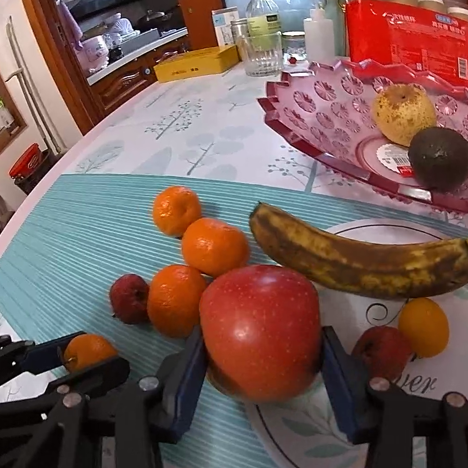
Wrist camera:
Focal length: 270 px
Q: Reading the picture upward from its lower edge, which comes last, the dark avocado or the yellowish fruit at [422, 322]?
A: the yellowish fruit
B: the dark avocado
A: B
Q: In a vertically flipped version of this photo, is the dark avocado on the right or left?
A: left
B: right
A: B
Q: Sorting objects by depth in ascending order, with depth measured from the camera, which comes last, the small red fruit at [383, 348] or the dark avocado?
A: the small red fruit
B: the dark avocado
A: B
